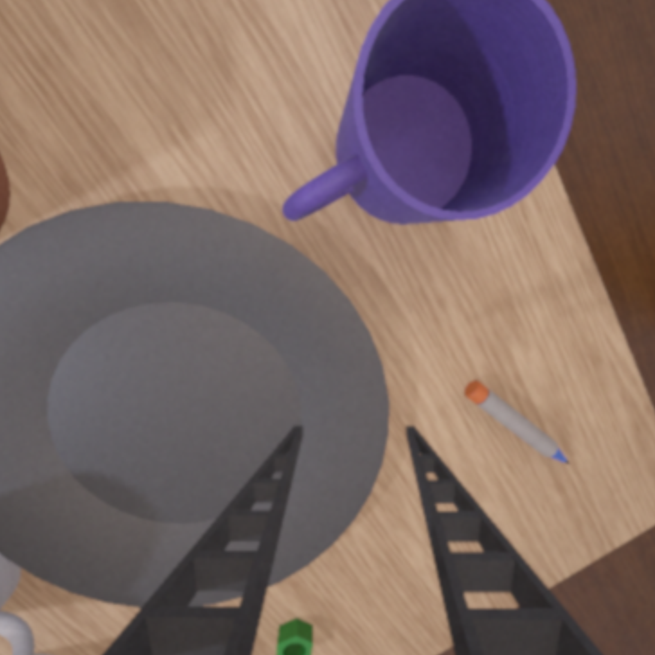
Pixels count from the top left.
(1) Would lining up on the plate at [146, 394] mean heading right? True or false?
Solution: false
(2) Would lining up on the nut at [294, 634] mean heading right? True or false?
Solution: false
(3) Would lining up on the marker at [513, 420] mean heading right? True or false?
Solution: true
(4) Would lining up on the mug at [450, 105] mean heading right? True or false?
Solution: true
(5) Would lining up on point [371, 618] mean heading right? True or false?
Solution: true
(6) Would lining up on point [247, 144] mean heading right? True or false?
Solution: false
